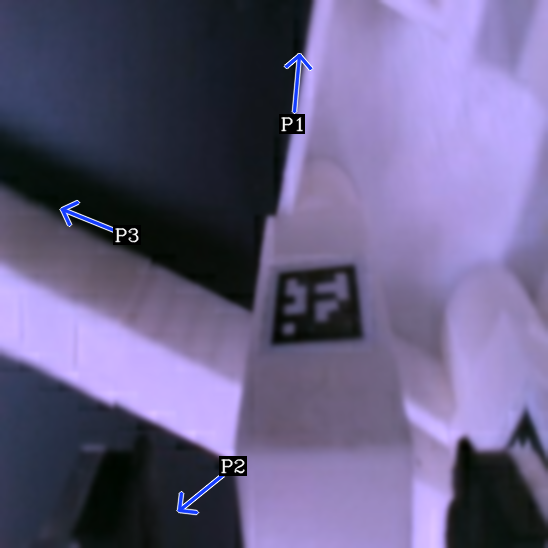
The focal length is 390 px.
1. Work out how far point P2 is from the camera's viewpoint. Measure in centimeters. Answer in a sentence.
The range from the camera to point P2 is 19.4 cm.
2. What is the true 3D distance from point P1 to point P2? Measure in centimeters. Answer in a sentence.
The vector from point P1 to point P2 has a length of 13.7 cm.
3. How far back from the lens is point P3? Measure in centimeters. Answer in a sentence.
The range from the camera to point P3 is 15.8 cm.
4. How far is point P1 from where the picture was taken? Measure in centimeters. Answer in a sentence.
Looking through the camera, point P1 is about 13.5 cm away.
